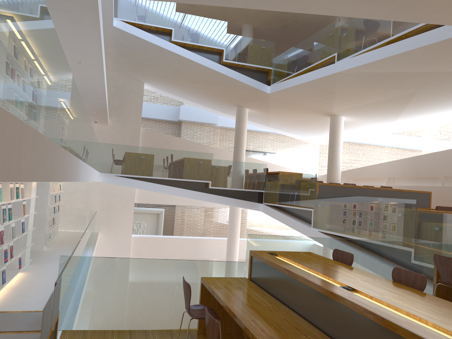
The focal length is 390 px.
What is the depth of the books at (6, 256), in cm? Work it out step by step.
Opposite edges: (5, 248), (6, 263)
Actual size ≈ 22.8 cm
Size in the image = √((6 − 5)² + (263 − 248)²) = 15 px
Depth = focal length × actual size / size in the image = 390 × 22.8 / 15 = 592.8 cm
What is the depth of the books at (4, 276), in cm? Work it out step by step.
Opposite edges: (3, 269), (4, 284)
Actual size ≈ 23.9 cm
Size in the image = √((4 − 3)² + (284 − 269)²) = 15 px
Depth = focal length × actual size / size in the image = 390 × 23.9 / 15 = 621.4 cm
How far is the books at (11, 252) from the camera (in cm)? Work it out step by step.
Opposite edges: (11, 245), (11, 258)
Actual size ≈ 22.5 cm
Size in the image = 258 − 245 = 13 px
Depth = focal length × actual size / size in the image = 390 × 22.5 / 13 = 675.0 cm
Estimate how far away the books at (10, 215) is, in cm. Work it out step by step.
Opposite edges: (10, 207), (10, 220)
Actual size ≈ 20.7 cm
Size in the image = 220 − 207 = 13 px
Depth = focal length × actual size / size in the image = 390 × 20.7 / 13 = 621.0 cm
